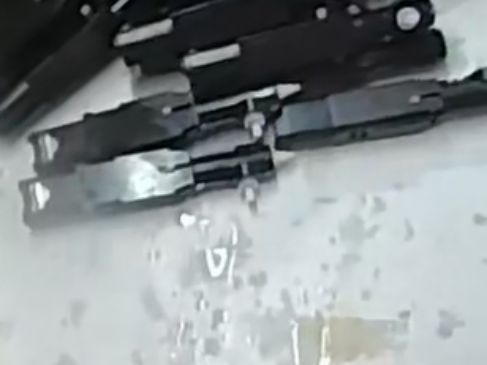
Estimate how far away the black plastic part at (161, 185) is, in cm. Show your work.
Opposite edges: (21, 198), (274, 168)
True size ≈ 12.1 cm
Apparent size = sqrt((274 - 21)^2 + (198 - 168)^2) = 255 px
Focal length ≈ 980 px
Distance = focal length * true size / apparent size = 980 * 12.1 / 255 = 46.5 cm
